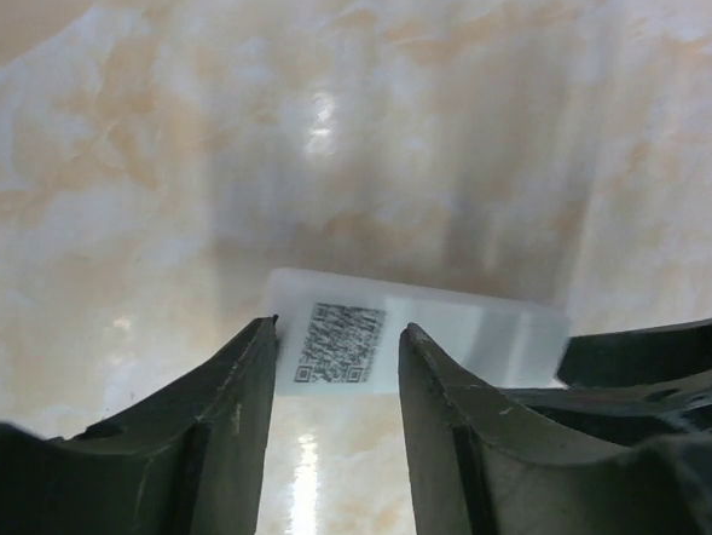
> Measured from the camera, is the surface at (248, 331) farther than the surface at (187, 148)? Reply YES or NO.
NO
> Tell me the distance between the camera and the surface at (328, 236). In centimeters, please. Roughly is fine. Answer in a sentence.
It's about 20 cm away.
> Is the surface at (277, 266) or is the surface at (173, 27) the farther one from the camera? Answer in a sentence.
The surface at (277, 266) is the farther one.
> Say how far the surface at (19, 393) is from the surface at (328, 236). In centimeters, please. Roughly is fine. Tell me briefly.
Around 12 cm, point to point.
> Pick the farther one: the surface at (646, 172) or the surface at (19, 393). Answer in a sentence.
It would be the surface at (646, 172).
